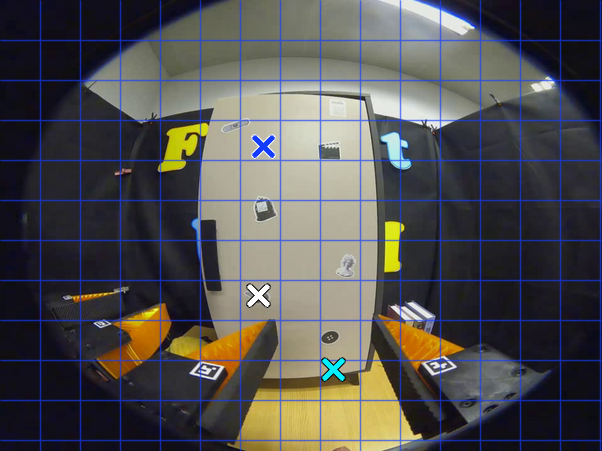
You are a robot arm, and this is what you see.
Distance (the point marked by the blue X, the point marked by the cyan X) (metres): 0.562
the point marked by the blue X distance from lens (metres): 0.336
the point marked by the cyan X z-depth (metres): 0.350
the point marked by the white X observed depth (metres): 0.334
